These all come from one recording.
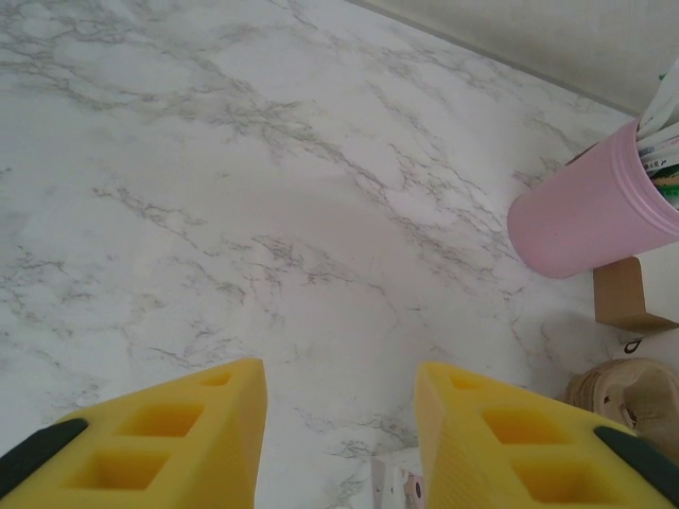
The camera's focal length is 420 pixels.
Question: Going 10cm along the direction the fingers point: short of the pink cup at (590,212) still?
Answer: Yep

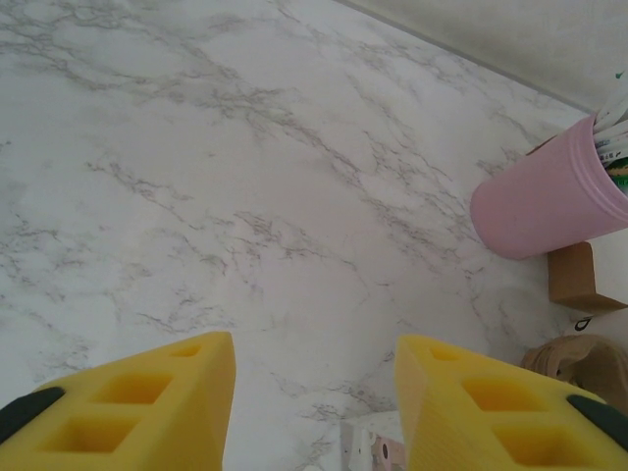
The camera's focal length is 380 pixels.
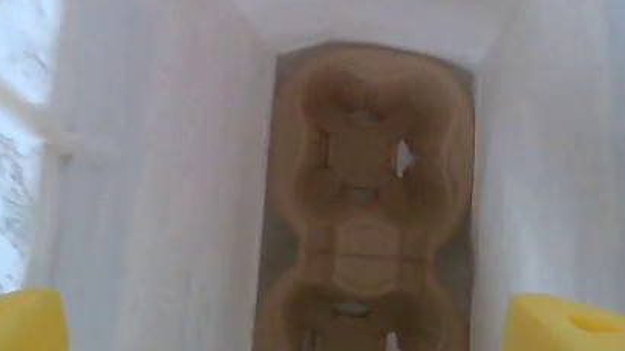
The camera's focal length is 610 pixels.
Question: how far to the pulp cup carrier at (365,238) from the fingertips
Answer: Around 22.2cm to the pulp cup carrier at (365,238).

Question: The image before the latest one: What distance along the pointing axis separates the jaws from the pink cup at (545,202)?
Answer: That'd be 27.0cm.

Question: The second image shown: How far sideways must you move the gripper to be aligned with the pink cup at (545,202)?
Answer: Should be 21.8cm right.

